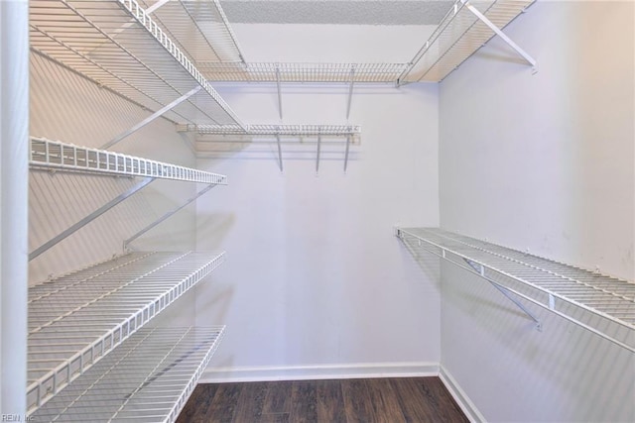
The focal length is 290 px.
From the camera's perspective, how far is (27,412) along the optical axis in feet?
1.15

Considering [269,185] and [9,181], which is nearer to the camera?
[9,181]

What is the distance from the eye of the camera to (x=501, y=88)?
127 centimetres

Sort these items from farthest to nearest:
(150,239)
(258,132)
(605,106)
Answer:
(258,132)
(150,239)
(605,106)

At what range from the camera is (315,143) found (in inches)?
72.2

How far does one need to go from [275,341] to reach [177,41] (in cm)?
189

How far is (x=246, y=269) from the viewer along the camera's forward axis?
6.07 feet

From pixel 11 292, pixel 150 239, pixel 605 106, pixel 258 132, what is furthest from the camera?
pixel 258 132

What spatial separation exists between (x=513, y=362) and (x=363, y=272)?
2.87ft

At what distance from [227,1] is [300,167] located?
3.26 feet

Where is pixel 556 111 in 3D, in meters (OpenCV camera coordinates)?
(0.83, -0.35, 1.00)

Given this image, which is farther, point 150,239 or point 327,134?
point 327,134

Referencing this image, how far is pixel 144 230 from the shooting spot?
121 centimetres

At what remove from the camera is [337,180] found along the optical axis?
1856mm

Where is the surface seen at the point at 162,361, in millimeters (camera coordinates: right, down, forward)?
(-609, 587, 1123)

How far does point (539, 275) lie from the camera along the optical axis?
85 centimetres

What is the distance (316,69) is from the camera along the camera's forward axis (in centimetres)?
176

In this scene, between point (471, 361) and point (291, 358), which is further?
point (291, 358)

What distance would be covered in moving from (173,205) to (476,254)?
1.48 metres

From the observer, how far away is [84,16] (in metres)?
0.68

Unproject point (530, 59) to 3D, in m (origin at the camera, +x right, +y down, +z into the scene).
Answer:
(0.81, -0.58, 1.09)

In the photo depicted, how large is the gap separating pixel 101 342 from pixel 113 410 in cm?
48

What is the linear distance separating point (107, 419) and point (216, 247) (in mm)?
1109
